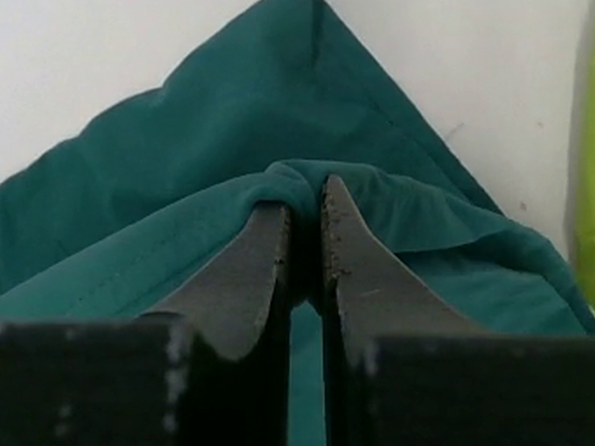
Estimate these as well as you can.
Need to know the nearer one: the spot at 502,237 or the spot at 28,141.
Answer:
spot at 502,237
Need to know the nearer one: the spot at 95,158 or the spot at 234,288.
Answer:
spot at 234,288
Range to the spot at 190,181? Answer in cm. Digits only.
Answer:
45.7
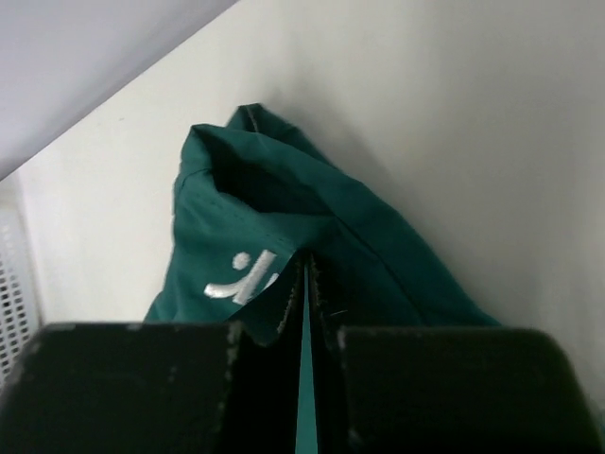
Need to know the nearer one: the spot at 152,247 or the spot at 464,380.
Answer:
spot at 464,380
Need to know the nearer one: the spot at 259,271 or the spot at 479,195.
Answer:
spot at 479,195
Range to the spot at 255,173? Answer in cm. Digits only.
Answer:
17.4
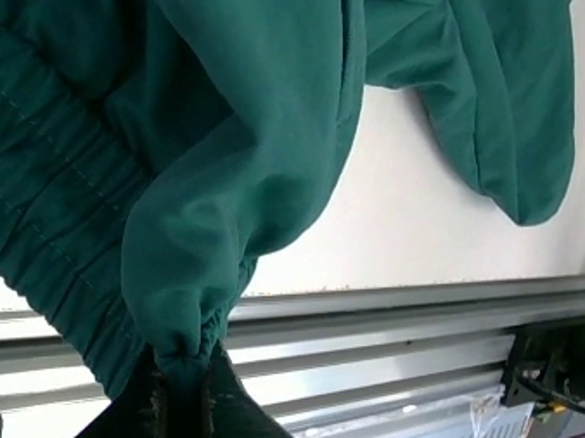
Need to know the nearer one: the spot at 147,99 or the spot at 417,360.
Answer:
spot at 147,99
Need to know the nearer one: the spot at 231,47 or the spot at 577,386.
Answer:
spot at 231,47
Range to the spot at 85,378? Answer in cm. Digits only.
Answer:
29.4
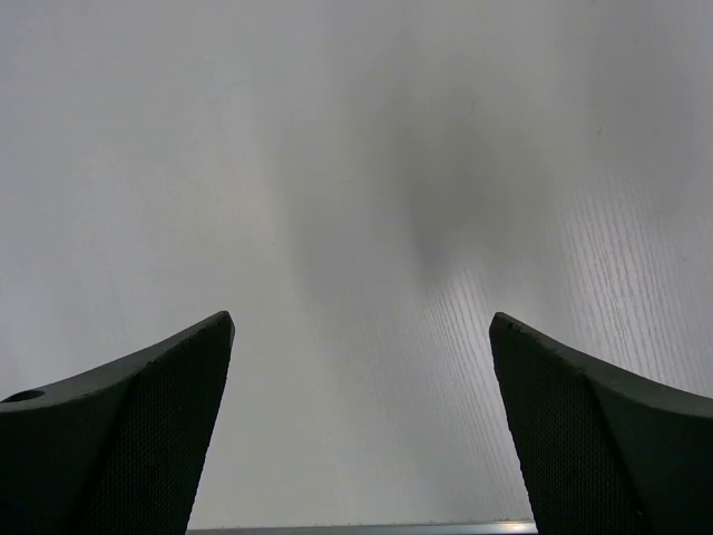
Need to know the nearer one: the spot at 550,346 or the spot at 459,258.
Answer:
spot at 550,346
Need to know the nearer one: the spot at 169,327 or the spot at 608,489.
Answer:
spot at 608,489
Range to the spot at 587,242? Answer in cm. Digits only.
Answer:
29.2
